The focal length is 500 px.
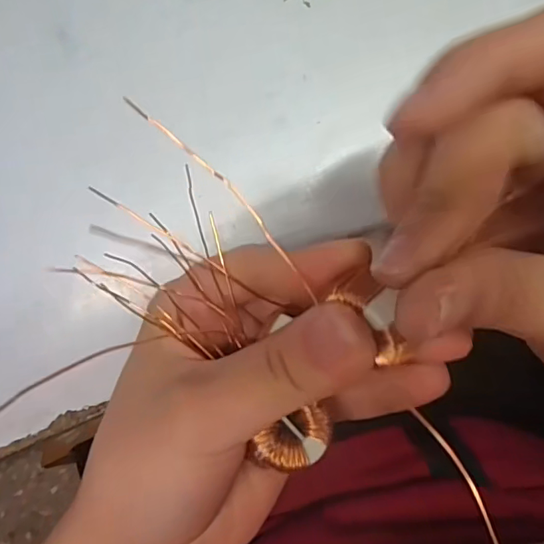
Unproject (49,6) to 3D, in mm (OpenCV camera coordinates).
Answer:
(-101, -120, 200)

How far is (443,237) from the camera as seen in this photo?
0.115 meters

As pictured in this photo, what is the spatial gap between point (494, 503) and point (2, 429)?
22.1cm

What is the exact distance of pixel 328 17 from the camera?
0.204 metres

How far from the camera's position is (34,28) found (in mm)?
201

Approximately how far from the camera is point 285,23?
0.205 metres

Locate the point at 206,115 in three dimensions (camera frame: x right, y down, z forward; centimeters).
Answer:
(-2.9, -6.8, 20.5)

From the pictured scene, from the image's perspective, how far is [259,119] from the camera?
0.208 meters

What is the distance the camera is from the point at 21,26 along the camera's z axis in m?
0.201

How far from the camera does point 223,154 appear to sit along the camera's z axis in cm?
20.8

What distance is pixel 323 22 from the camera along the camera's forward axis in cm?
20.4

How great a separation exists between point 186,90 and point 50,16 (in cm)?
7.2

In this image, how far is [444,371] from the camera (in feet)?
0.481

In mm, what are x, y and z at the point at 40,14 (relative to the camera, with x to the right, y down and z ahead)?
(-105, -117, 200)
